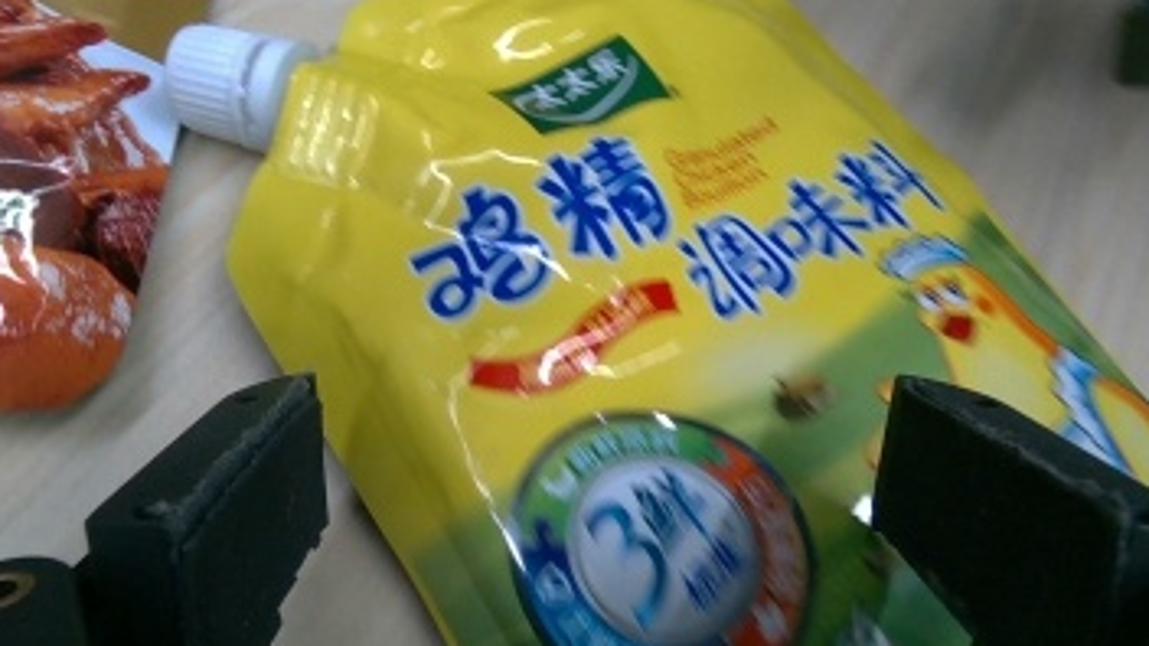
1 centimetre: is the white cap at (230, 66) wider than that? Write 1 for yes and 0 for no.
1
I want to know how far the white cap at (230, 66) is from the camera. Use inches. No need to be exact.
5
